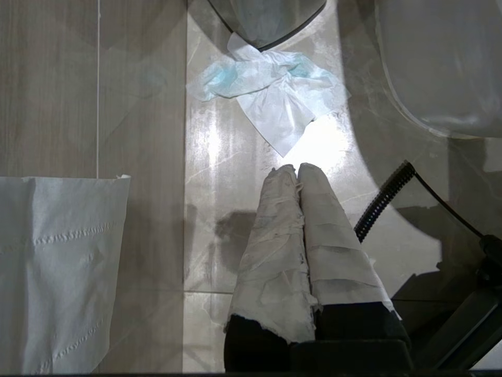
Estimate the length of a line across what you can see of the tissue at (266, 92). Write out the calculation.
True span: about 14.0 cm
Endpoints: (249, 119), (294, 52)
Apparent span = sqrt((294 - 249)^2 + (119 - 52)^2) = 81 px
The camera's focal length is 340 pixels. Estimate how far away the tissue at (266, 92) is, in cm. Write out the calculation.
Distance = focal length * true span / apparent span = 340 * 14.0 / 81 = 58.8 cm
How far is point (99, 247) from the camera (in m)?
0.155
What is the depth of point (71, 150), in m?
0.293
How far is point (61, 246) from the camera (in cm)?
12.7
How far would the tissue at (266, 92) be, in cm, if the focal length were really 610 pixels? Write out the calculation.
Distance = focal length * true span / apparent span = 610 * 14.0 / 81 = 105.4 cm
